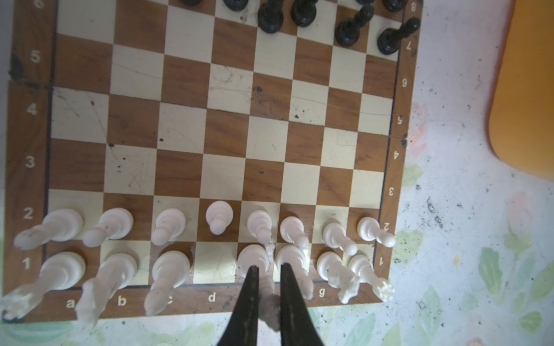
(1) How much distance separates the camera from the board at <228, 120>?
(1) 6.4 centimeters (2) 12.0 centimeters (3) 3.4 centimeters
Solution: 2
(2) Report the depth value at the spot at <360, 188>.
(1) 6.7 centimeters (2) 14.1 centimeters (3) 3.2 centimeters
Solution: 2
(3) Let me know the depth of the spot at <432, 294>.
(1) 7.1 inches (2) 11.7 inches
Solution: 1
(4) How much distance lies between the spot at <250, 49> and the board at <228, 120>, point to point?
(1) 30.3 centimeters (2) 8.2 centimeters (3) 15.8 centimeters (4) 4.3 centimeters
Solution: 4
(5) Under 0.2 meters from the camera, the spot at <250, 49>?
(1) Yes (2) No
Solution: 1
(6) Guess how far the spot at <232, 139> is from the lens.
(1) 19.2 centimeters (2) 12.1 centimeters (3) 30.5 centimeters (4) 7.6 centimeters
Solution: 2
